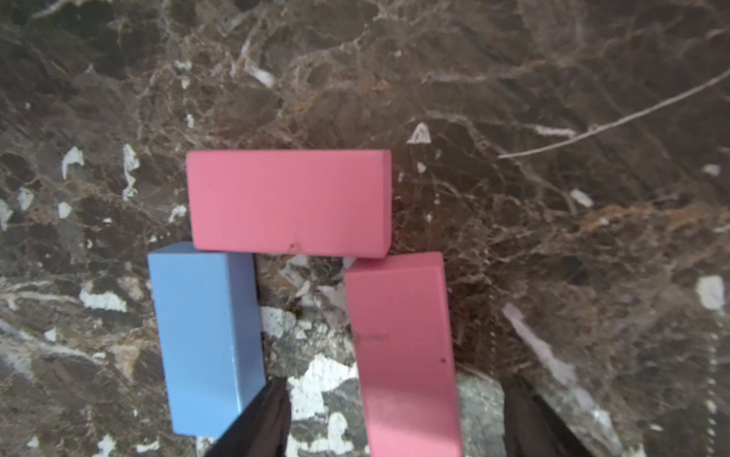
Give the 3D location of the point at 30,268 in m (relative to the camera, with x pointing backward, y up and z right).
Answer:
(-0.148, -0.014, -0.133)

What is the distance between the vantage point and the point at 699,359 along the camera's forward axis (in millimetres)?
94

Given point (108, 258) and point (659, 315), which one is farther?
point (108, 258)

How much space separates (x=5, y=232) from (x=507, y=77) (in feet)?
0.646

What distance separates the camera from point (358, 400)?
124 millimetres

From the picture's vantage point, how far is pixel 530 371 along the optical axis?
108 millimetres

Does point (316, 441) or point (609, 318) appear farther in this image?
point (316, 441)

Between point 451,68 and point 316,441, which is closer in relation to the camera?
point 451,68

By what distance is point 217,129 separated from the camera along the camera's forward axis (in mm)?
116

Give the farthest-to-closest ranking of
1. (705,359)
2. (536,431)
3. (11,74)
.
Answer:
(11,74) → (705,359) → (536,431)

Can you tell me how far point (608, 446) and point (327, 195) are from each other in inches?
4.64

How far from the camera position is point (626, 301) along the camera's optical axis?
9.6cm

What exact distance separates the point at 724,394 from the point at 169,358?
6.90 inches

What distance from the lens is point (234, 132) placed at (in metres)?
0.115

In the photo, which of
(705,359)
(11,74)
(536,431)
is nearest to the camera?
(536,431)

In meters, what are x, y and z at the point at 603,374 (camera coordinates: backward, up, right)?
(-0.102, -0.043, 0.076)

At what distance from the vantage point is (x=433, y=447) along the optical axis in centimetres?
10.4

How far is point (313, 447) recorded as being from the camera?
0.132 meters

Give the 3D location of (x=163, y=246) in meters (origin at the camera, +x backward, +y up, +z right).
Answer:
(-0.131, -0.006, -0.073)

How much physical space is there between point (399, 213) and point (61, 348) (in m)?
0.152

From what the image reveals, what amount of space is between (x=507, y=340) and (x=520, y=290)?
1.6cm

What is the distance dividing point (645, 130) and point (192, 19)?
0.143 meters

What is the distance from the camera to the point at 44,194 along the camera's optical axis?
139 mm
